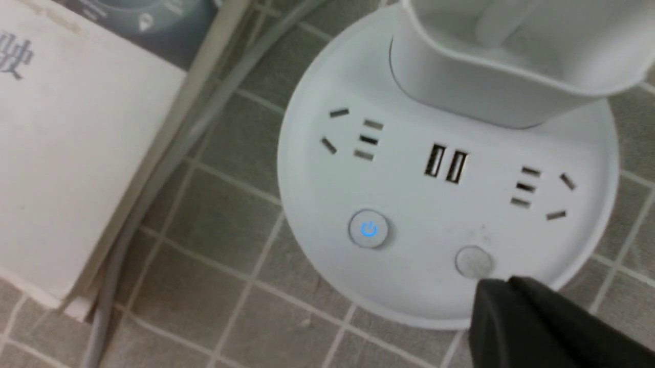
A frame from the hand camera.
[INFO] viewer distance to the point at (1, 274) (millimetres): 181
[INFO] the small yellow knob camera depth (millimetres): can't see any small yellow knob
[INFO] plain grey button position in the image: (473, 261)
